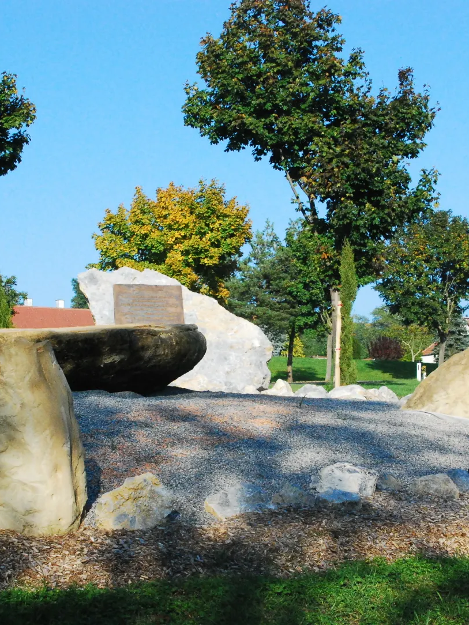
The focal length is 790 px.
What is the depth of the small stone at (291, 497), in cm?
572.3
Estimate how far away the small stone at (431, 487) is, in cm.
614.8
